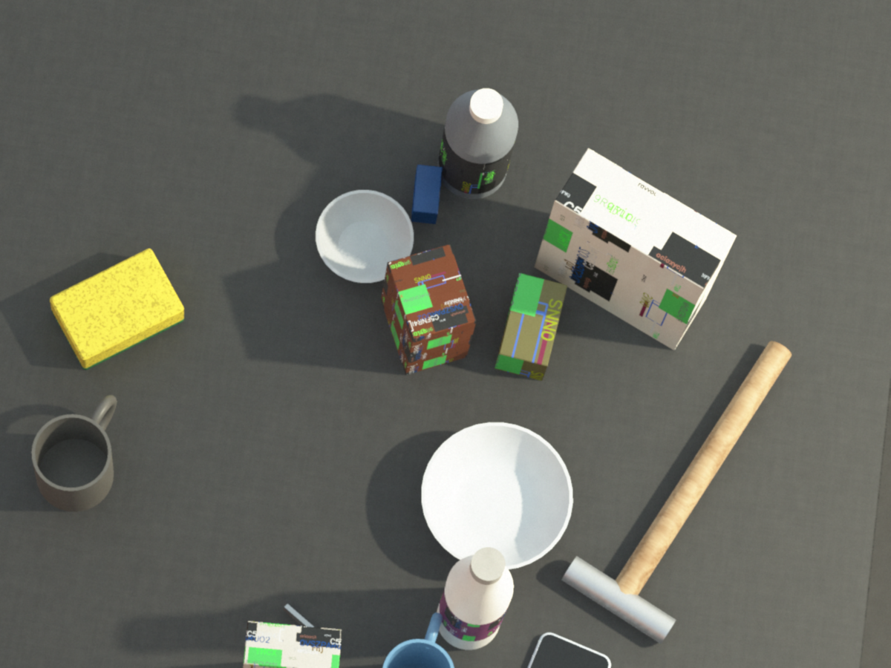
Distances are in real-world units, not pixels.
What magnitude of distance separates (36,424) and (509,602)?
0.49 meters

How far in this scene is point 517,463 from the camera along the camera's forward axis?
314.8cm

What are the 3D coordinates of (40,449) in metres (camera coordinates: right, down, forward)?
(-0.375, 0.107, 3.089)

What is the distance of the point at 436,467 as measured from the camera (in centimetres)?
311.9

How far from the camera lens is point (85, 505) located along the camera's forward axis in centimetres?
309.8

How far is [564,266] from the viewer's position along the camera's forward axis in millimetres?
3167

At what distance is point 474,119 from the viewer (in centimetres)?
309.2

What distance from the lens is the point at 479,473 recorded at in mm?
3149

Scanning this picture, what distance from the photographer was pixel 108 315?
10.283ft

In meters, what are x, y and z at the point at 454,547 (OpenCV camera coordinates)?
(0.009, 0.199, 3.103)

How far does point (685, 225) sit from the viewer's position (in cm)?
302.8

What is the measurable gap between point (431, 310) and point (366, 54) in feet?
1.07

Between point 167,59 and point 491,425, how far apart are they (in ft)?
1.61

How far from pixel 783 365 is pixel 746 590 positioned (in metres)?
0.22

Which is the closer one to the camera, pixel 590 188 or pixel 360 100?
pixel 590 188
